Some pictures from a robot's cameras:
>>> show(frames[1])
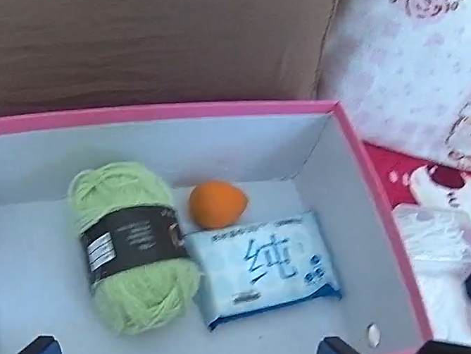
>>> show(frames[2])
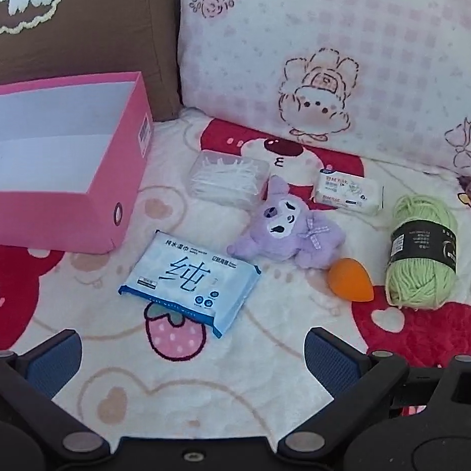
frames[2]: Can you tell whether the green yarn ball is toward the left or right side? right
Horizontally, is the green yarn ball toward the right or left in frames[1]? left
